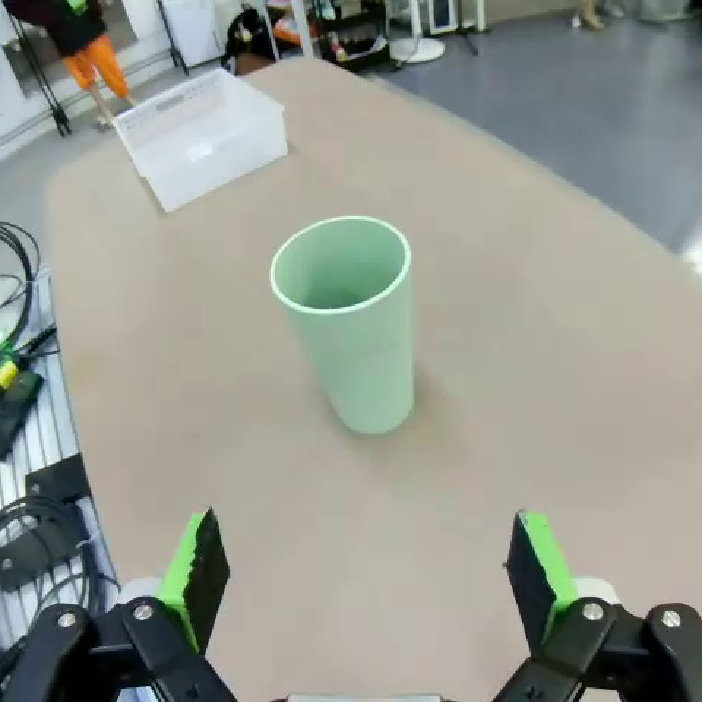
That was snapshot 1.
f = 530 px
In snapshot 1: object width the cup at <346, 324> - 7.7 cm
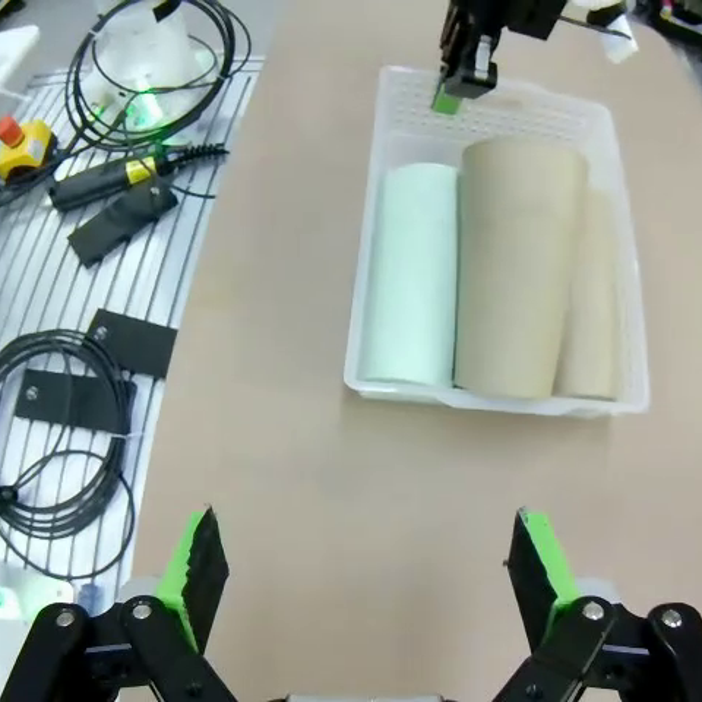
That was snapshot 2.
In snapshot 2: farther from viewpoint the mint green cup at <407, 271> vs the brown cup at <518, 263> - The mint green cup
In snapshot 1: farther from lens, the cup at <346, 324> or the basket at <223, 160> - The basket
